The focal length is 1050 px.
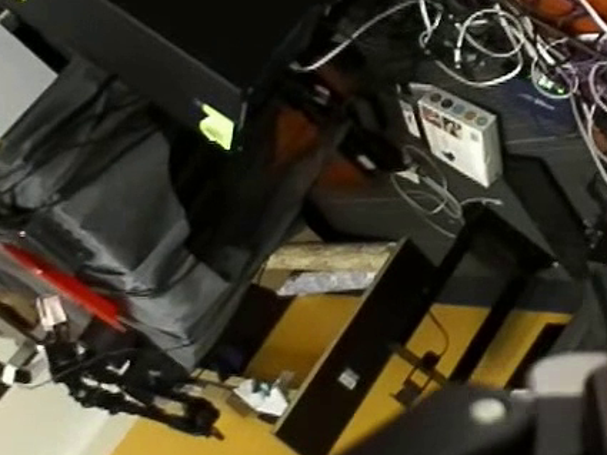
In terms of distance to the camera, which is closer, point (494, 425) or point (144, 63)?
point (494, 425)

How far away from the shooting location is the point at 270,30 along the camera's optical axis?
155.6cm

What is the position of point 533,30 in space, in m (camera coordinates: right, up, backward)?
(0.404, 0.349, -1.810)

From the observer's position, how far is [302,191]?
2.279m

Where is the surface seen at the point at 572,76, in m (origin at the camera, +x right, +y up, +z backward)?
(0.484, 0.274, -1.845)

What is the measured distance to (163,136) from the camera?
1.790 metres

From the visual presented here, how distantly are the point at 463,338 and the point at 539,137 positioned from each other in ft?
2.632

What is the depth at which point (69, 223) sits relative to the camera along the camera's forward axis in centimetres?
168.9

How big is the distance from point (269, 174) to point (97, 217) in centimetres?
67.4

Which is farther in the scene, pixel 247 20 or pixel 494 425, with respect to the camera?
pixel 247 20

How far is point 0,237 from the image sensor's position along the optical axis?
5.963 feet

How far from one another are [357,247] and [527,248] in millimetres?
671

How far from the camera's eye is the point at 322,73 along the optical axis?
237.3 cm

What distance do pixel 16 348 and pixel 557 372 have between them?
93.94 inches

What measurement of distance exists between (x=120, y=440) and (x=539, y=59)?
2368mm

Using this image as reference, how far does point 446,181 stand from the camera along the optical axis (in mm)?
2502

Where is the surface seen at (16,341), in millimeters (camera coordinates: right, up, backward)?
(-613, -249, -2426)

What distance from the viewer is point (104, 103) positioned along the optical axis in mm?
1749

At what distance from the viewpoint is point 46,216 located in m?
1.707

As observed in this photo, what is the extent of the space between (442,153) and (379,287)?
67.6 centimetres
